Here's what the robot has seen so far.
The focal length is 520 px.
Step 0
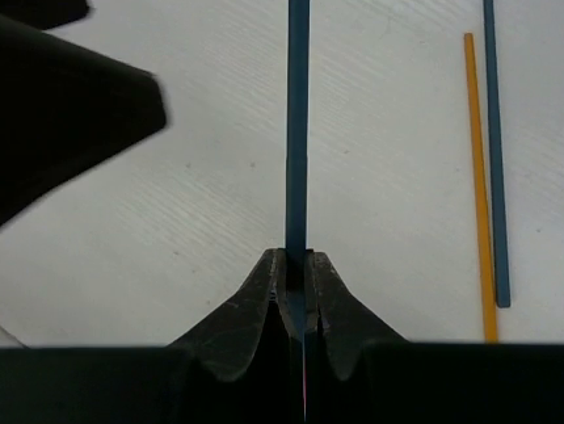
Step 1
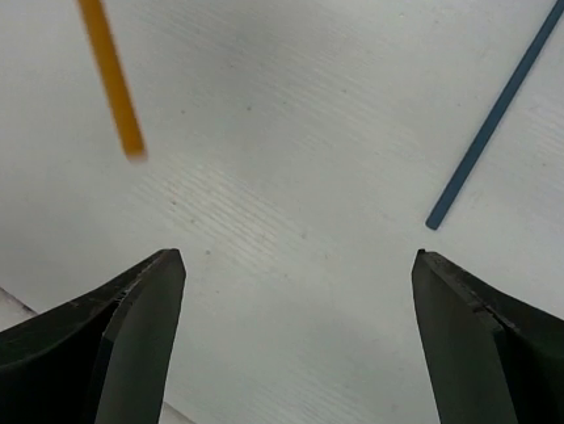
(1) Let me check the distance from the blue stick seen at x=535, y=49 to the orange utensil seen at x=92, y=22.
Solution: 23.8 cm.
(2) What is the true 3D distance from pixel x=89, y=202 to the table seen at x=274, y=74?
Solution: 14.1 cm.
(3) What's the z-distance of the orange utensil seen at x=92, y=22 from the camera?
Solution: 29.4 cm.
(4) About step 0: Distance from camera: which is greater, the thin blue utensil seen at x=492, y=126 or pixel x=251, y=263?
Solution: Pixel x=251, y=263.
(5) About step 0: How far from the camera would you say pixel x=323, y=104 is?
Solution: 27.5 cm.
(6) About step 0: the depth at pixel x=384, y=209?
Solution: 27.6 cm.
